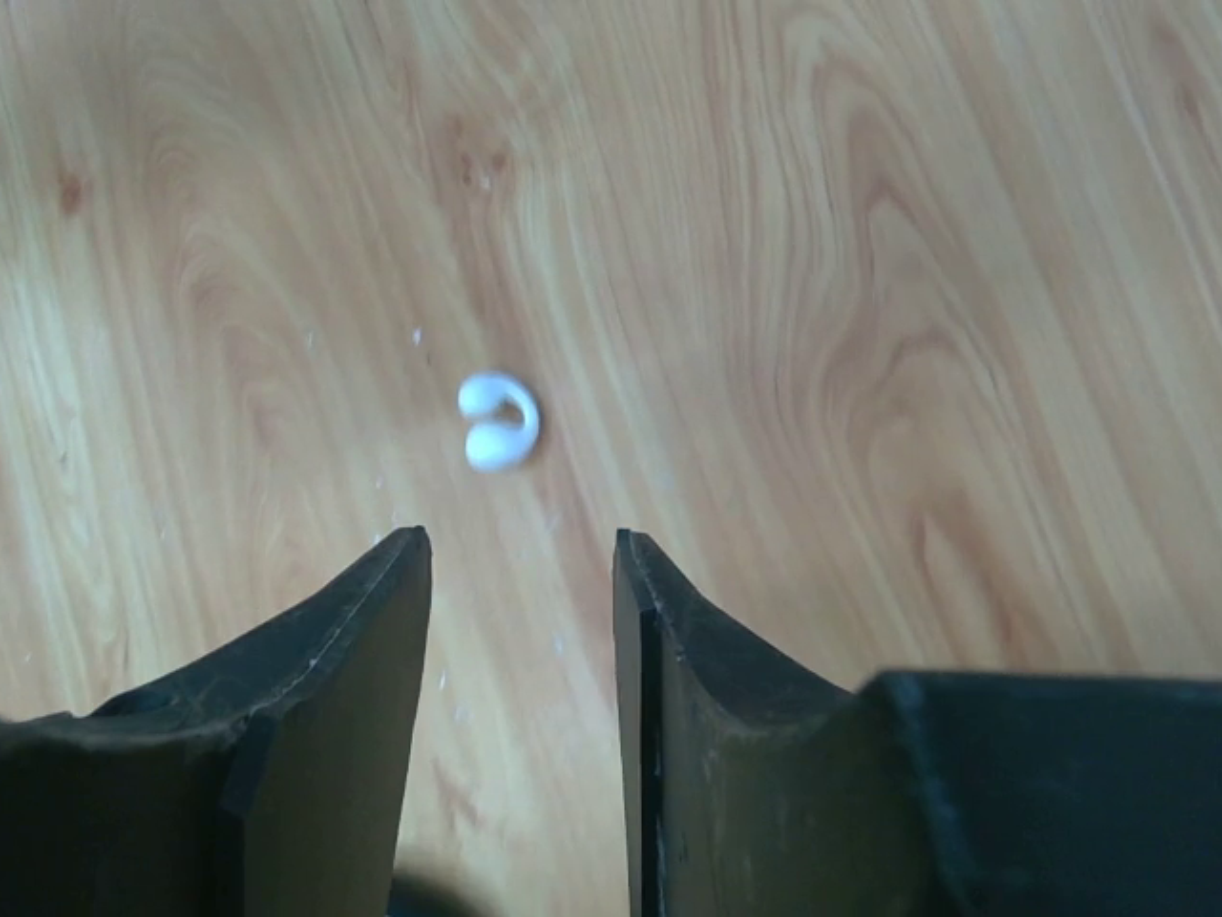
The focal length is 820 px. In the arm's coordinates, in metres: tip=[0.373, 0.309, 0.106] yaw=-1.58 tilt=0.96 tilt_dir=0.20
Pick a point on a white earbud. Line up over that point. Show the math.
White earbud: pixel (499, 440)
Where the gripper would land: (619, 530)
Offset right in the picture: about -0.033 m
Offset up in the picture: about 0.027 m
Picture right, in the arm's axes = (cos(yaw), sin(yaw)) = (cos(-1.58), sin(-1.58)) = (-0.009, -1.000)
Picture up, in the arm's axes = (-sin(yaw), cos(yaw)) = (1.000, -0.009)
Move = offset right * picture right + offset up * picture up = -0.033 * (-0.009, -1.000) + 0.027 * (1.000, -0.009) = (0.027, 0.033) m
Target = tip + move = (0.373, 0.309) + (0.027, 0.033) = (0.400, 0.342) m
Length of the move = sqrt(0.027^2 + 0.033^2) = 0.043 m
Already lined up (within 0.02 m)? 0.043 >= 0.02, so no
